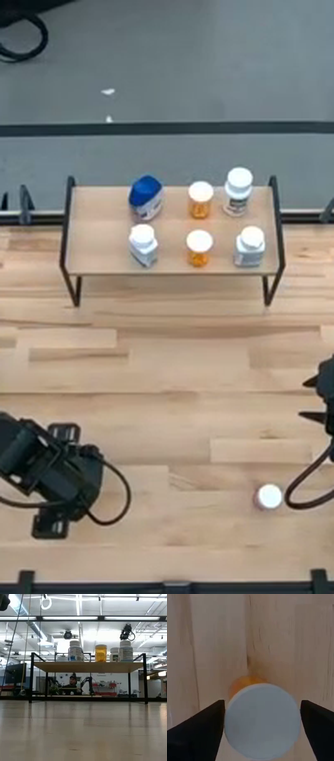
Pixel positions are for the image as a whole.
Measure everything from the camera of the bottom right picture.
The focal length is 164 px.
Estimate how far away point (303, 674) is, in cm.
16.4
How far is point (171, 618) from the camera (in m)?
0.139
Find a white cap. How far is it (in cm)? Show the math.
Location: (261, 720)
Edge pixels: (224, 721), (301, 721)
Apparent size = 301 - 224 = 77 px
True size ≈ 4.4 cm
Depth = focal length × true size / apparent size = 164 × 4.4 / 77 = 9.4 cm
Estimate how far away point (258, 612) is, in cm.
14.8
